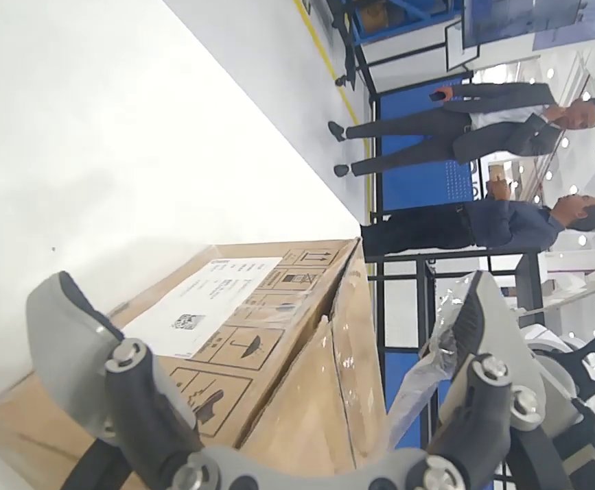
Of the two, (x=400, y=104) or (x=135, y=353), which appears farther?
(x=400, y=104)

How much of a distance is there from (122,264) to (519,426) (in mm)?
274

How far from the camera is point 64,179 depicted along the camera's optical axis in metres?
0.23

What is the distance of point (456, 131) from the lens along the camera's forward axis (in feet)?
7.24

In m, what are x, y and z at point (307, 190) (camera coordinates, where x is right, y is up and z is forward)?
(0.019, 0.098, 0.604)

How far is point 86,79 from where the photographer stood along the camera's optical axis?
24.5 cm

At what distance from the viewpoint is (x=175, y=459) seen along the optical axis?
63 millimetres

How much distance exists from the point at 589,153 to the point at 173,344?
6204 millimetres

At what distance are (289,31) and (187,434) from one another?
2469 mm

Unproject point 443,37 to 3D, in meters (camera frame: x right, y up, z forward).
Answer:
(1.423, 2.032, 3.153)

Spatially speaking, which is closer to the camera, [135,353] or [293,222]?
[135,353]

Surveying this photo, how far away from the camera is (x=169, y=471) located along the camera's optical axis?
0.06 m

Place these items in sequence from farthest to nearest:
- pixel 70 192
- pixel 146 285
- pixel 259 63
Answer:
pixel 259 63
pixel 146 285
pixel 70 192

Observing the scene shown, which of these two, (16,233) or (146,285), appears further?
(146,285)

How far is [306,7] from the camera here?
239.5 cm

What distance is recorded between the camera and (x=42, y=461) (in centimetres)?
14.9

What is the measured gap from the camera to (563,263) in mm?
5088

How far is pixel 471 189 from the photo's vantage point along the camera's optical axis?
3158mm

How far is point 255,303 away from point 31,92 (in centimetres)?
19.6

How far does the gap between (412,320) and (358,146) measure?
181.4 centimetres

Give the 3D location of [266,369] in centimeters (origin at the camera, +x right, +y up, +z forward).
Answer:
(-1.5, -6.2, 16.1)

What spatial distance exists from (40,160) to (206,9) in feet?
5.01

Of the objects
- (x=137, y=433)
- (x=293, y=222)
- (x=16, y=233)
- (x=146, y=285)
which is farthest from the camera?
(x=293, y=222)
